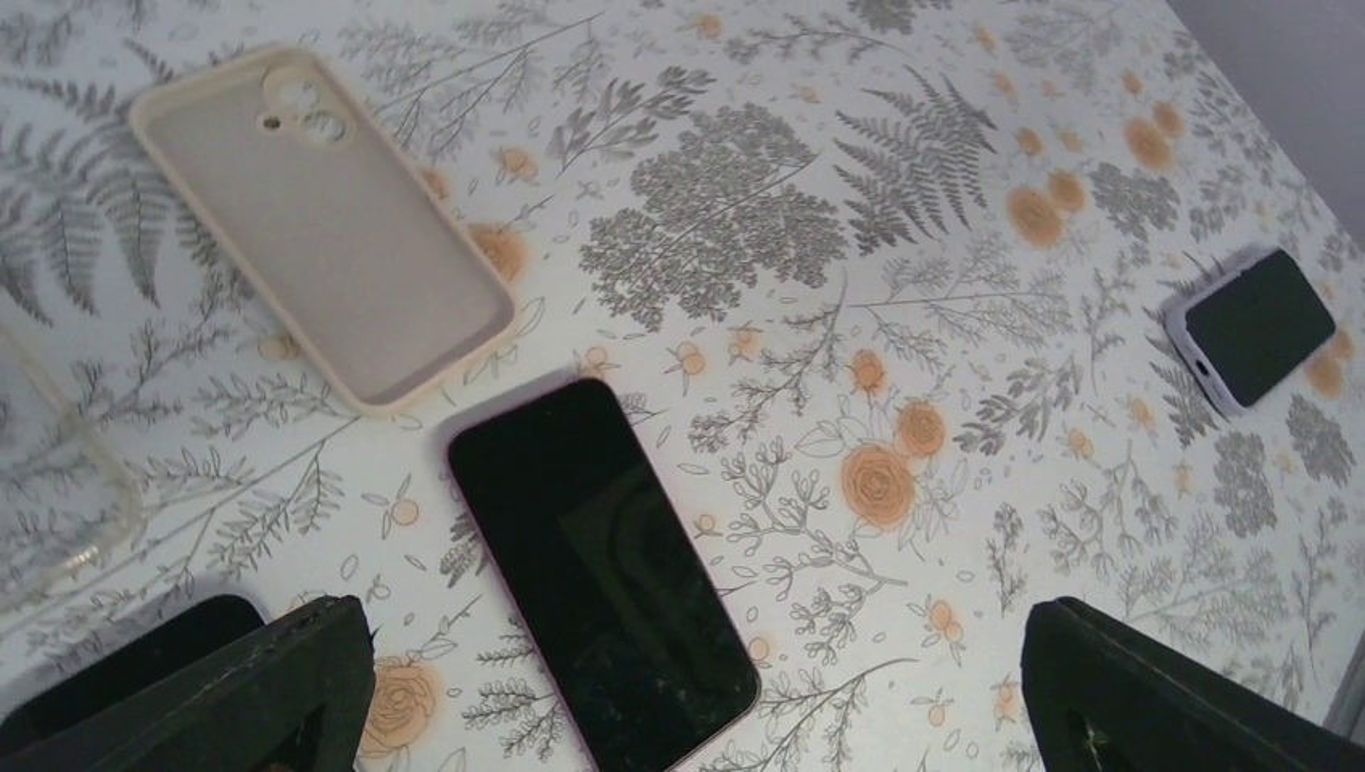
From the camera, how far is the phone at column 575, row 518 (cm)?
26.5 cm

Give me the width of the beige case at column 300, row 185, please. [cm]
8.1 cm

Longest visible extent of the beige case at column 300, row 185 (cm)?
15.1 cm

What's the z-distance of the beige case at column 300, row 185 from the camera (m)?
0.275 m

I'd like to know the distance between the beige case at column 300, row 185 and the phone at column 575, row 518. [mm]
171 mm

